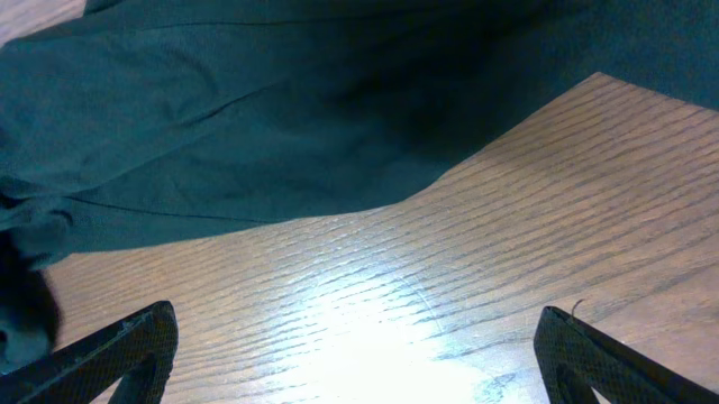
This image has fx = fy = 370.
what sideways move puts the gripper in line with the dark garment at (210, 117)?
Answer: Approximately 8.4cm left.
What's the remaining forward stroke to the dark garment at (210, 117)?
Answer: 13.7cm ahead.
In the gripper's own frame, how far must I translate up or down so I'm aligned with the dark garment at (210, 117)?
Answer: You'd move 2.8cm up.
